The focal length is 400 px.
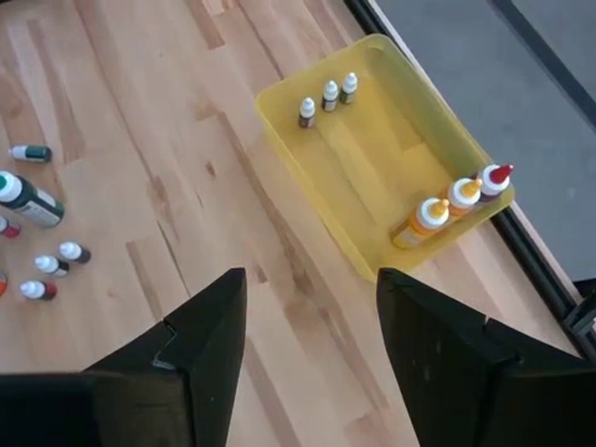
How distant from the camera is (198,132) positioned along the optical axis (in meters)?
0.510

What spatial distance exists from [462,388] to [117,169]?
49.6 cm

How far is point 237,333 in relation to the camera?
0.296ft

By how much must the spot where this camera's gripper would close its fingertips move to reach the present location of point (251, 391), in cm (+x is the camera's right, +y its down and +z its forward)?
(-5.6, 16.0, 31.6)

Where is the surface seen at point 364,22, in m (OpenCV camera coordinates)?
(0.092, -0.280, 0.565)

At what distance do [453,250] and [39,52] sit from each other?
601 mm

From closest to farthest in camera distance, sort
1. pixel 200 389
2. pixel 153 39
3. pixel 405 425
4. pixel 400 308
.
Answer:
1. pixel 200 389
2. pixel 400 308
3. pixel 405 425
4. pixel 153 39

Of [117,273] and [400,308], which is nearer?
[400,308]

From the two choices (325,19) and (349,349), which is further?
(325,19)

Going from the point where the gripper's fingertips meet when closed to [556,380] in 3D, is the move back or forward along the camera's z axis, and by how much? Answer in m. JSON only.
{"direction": "back", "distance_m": 0.057}

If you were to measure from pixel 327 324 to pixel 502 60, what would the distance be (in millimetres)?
1592

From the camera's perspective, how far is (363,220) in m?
0.488

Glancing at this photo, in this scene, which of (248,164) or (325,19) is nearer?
(248,164)

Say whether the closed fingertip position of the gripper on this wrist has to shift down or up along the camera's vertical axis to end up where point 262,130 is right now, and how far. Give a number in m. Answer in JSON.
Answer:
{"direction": "up", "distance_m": 0.136}

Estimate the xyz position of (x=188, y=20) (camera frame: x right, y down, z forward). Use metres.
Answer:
(-0.155, -0.286, 0.560)

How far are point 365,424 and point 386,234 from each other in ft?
0.683

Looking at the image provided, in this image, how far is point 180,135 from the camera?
507 mm

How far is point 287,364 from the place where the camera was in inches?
17.17

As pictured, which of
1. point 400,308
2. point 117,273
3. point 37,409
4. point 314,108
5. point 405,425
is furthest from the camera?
point 314,108

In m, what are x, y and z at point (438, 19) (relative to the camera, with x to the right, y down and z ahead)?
(0.575, -0.835, 1.661)

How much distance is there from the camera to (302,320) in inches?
17.74

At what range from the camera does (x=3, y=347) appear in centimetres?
42.3

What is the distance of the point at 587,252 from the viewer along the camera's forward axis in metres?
1.390

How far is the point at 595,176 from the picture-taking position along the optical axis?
1480 millimetres

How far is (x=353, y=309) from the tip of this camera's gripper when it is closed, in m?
0.360

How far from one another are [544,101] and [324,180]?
1461 millimetres

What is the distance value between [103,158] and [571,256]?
4.831ft
